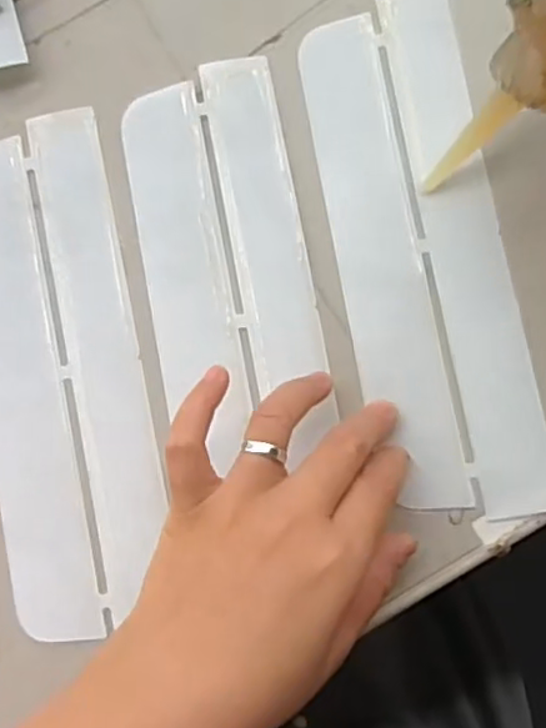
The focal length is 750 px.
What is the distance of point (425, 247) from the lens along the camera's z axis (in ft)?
1.054

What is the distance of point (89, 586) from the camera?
0.980ft

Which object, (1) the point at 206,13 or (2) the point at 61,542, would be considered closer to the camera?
(2) the point at 61,542

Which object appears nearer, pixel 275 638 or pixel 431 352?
pixel 275 638

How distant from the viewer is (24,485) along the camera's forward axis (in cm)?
30.7

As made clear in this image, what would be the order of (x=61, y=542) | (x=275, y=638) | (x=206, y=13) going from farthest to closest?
(x=206, y=13) → (x=61, y=542) → (x=275, y=638)

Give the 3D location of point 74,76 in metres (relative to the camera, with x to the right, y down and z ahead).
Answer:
(-0.090, -0.128, 0.333)

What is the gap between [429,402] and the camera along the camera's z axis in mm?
313

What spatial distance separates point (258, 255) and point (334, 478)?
4.31 inches

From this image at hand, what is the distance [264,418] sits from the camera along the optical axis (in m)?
0.257

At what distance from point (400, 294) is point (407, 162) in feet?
0.190

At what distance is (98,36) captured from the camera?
0.335 meters

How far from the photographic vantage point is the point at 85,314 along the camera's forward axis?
0.318 m

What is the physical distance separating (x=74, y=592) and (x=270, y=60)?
243 mm

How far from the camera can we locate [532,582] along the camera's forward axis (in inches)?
29.90

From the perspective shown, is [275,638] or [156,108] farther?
[156,108]

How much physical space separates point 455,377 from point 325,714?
0.237 metres

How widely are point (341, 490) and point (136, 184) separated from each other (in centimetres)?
16.2

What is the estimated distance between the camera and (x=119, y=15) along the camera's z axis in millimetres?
335

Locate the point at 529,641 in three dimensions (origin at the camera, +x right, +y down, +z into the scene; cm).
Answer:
(25.6, 28.1, 76.6)

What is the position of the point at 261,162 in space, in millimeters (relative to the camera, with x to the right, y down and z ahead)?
(-6, -86, 325)

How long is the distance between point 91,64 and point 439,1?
0.156 metres

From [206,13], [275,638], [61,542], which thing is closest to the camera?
[275,638]
